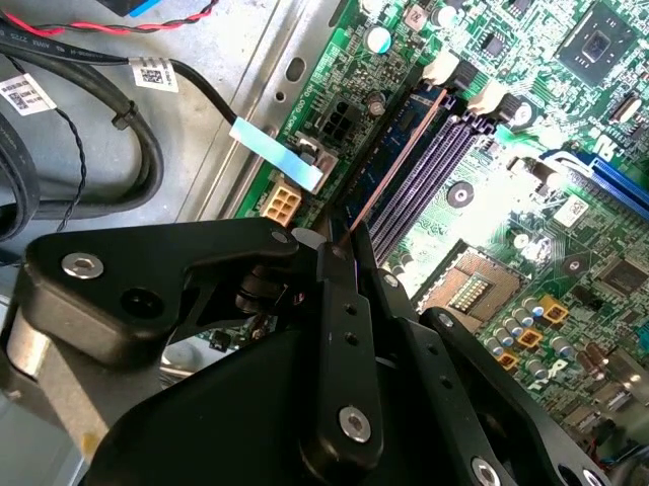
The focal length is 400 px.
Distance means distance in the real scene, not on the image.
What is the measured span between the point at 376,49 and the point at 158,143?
0.316 feet

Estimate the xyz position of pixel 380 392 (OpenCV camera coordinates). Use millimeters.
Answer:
(12, 30, 81)

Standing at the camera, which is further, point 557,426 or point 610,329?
point 610,329

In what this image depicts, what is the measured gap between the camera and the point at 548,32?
0.146m

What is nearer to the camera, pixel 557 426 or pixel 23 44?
pixel 557 426

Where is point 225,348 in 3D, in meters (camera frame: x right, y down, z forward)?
(-0.049, 0.053, 0.200)

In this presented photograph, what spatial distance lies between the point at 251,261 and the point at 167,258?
0.024 m

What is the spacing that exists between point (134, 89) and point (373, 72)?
0.093m

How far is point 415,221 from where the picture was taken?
17.2 centimetres

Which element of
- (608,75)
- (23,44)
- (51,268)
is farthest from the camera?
(608,75)

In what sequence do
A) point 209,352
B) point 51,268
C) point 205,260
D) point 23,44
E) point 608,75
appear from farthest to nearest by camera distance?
point 209,352 > point 608,75 > point 23,44 > point 205,260 > point 51,268

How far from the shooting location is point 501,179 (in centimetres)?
17.2

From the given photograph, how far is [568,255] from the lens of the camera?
194mm

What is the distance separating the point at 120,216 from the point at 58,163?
0.032 meters

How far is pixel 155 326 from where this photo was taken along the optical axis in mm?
65

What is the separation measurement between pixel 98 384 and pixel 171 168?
0.127 meters

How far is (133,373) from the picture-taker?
0.067 meters

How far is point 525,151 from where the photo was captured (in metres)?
0.167

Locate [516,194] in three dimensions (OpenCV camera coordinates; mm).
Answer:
(85, -21, 176)

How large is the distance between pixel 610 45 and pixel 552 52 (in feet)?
0.074

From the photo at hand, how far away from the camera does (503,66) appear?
15.0 centimetres

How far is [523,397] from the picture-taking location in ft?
0.314

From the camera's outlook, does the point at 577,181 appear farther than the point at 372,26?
Yes
